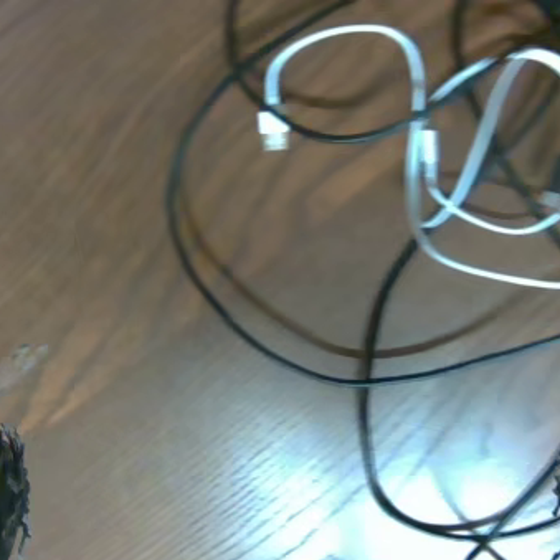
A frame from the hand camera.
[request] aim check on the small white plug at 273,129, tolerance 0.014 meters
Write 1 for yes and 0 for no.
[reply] 0
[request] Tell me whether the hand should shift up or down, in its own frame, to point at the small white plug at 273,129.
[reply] up
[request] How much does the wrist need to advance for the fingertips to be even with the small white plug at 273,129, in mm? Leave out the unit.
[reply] 249
